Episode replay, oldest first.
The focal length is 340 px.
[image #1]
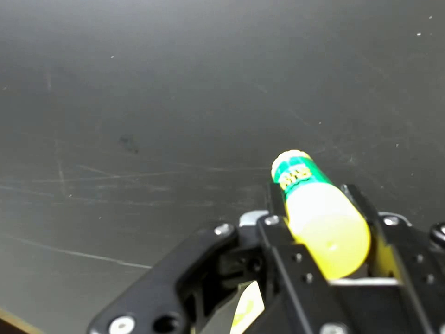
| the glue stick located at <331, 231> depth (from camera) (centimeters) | 13 |
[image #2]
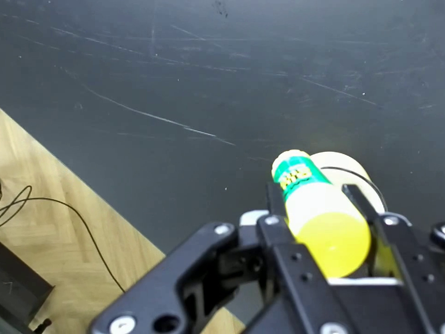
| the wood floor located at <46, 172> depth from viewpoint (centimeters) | 140 |
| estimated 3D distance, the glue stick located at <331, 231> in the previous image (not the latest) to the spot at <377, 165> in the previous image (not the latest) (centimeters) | 17 |
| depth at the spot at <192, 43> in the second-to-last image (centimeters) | 27 |
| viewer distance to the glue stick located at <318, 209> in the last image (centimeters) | 13 |
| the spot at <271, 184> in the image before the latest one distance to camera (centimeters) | 16 |
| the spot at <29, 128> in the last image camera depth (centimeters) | 46 |
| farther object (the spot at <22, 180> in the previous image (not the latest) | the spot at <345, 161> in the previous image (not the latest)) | spot at <22, 180> in the previous image (not the latest) |
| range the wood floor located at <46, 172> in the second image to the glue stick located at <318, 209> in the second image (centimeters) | 147 |
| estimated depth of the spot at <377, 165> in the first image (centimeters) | 28 |
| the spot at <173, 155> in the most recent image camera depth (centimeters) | 41 |
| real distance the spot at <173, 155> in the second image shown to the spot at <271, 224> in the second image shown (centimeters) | 30 |
